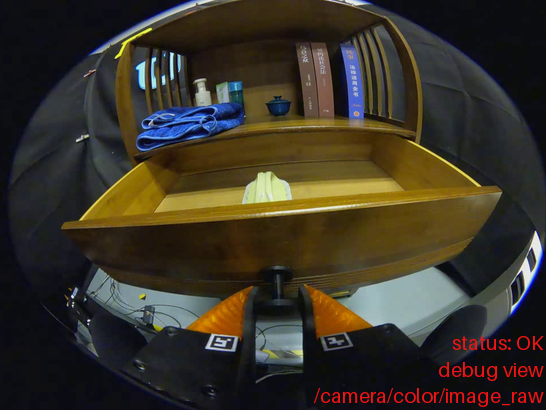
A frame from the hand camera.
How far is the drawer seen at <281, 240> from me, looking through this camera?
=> 10.7 centimeters
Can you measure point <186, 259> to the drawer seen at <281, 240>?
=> 7.2 centimeters
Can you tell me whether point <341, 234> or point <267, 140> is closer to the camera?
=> point <341, 234>
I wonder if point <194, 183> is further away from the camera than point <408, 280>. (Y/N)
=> N
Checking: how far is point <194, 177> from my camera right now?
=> 41.6 centimeters
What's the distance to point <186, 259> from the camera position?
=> 11.9 centimeters
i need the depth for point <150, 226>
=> 10.1 centimeters
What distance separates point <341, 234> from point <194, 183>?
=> 36.7 centimeters
